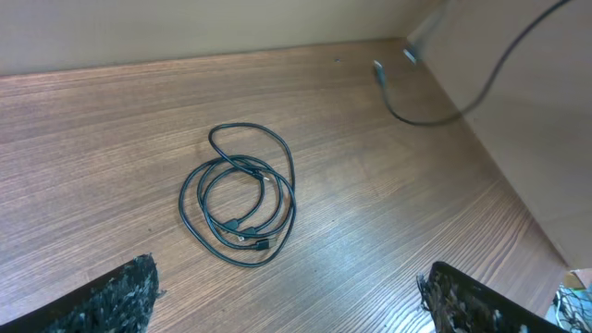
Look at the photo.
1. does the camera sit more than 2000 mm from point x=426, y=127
No
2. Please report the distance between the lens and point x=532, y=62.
Point x=532, y=62 is at a depth of 72.4 cm.
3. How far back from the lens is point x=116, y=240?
Looking through the camera, point x=116, y=240 is about 36.8 cm away.
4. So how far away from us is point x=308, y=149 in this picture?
Point x=308, y=149 appears at a camera distance of 56.6 cm.
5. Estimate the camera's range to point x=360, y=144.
The camera is separated from point x=360, y=144 by 63.4 cm.
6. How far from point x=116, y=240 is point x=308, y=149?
The distance of point x=308, y=149 from point x=116, y=240 is about 33.9 cm.
